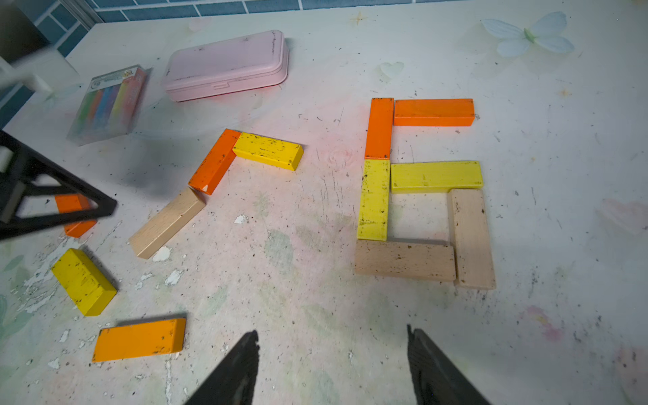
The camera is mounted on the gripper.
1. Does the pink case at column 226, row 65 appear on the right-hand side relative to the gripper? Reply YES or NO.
NO
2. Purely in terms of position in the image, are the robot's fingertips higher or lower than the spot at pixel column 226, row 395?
higher
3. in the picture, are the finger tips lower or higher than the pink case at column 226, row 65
lower
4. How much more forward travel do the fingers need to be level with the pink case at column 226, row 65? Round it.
around 34cm
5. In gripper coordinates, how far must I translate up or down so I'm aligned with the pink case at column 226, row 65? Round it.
up by 12cm
